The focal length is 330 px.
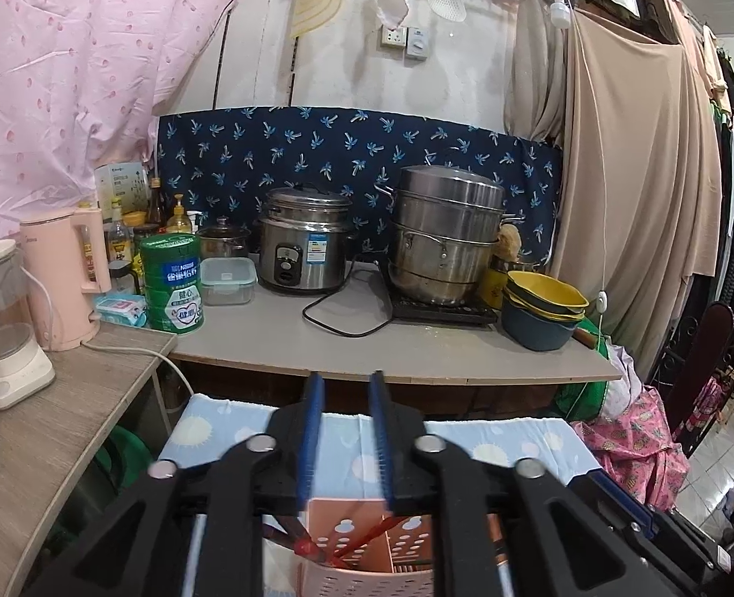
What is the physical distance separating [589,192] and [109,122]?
1529 millimetres

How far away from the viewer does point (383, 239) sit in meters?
1.121

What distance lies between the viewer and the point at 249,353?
22.83 inches

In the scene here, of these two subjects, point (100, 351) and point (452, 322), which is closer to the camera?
point (100, 351)

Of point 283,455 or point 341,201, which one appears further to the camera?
point 341,201

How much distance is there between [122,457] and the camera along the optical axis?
1.587 ft

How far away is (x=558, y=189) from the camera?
992 mm

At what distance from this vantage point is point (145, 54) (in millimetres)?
588

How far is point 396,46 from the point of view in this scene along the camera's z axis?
915mm

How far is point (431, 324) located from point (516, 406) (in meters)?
0.345

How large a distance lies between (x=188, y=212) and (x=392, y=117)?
73.6cm

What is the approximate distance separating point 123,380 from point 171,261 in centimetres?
23.7

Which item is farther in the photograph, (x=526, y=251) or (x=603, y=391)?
(x=526, y=251)

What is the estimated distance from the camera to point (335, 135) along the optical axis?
0.945m

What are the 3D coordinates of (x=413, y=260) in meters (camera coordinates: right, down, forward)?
(0.111, -0.091, 0.774)

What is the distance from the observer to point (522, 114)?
0.992 meters

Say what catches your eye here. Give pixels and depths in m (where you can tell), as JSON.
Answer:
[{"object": "wooden shelf", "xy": [50, 429]}, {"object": "pink perforated utensil holder", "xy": [361, 580]}, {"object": "steel steamer pot", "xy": [444, 236], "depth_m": 0.722}, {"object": "green tin", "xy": [173, 282], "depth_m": 0.543}, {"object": "grey counter", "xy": [452, 354], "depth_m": 0.683}, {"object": "blue patterned cloth", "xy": [495, 445], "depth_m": 0.470}]

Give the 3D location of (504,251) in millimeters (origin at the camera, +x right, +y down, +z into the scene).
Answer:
(397, -133, 885)
